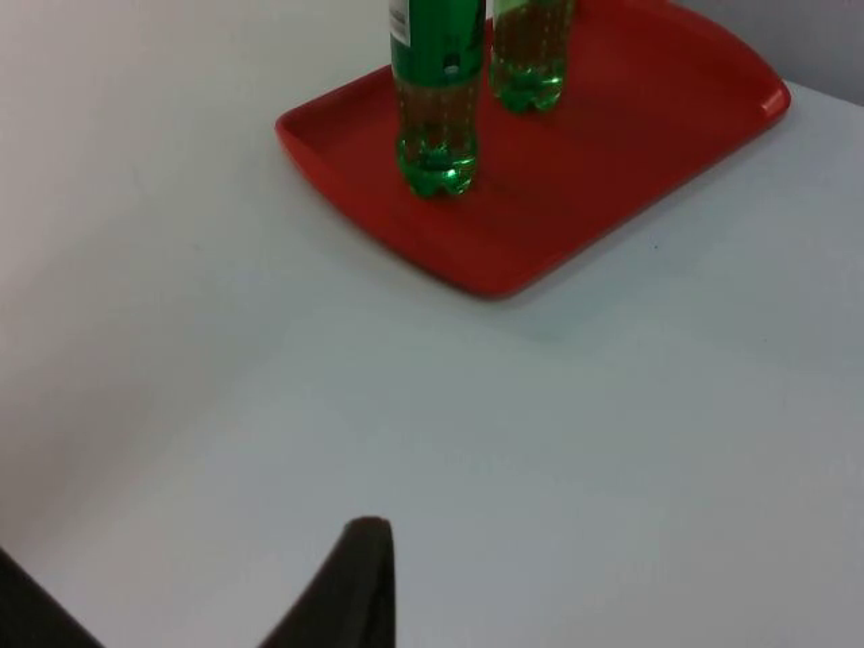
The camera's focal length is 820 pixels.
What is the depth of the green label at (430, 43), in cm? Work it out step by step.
Actual size ~ 5.7 cm
Edges: (392, 43), (482, 43)
Size in pixels = 482 - 392 = 90 px
Distance = focal length * actual size / size in pixels = 820 * 5.7 / 90 = 51.9 cm
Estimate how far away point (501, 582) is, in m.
0.41
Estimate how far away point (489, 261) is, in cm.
55.9
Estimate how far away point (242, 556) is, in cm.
42.1
